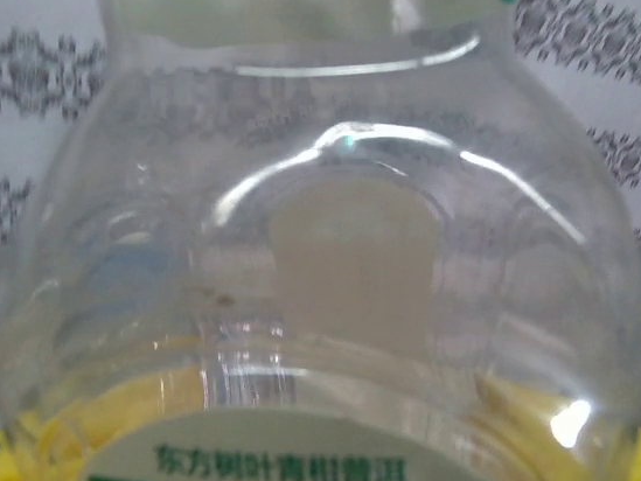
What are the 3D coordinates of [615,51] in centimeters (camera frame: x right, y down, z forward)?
(34.7, -22.1, 52.5)

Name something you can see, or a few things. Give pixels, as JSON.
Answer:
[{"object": "bottle", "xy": [334, 299]}]

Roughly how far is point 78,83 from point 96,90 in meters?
0.015

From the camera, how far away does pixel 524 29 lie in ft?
1.587

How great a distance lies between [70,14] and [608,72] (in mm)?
576

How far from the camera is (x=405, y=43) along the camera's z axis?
0.282 m

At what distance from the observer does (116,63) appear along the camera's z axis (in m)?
0.401

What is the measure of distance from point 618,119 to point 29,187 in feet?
2.243

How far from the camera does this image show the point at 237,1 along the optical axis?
0.237 meters

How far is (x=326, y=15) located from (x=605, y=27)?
42.8 cm

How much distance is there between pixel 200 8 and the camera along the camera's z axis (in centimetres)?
24.1

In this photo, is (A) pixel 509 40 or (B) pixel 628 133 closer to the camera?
(A) pixel 509 40

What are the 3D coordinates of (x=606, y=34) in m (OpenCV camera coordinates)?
(0.327, -0.235, 0.511)

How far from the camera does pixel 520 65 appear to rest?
0.503 metres

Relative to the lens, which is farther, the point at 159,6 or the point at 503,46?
the point at 503,46

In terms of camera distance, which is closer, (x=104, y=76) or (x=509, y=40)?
(x=104, y=76)

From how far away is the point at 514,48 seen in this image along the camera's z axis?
0.492 meters

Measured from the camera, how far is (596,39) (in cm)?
51.0
